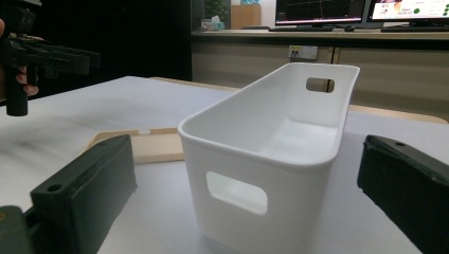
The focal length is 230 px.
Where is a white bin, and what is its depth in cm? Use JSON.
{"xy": [261, 140], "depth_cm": 29.7}
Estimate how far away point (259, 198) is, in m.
0.22
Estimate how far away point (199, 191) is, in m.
0.16
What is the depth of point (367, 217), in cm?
20.5
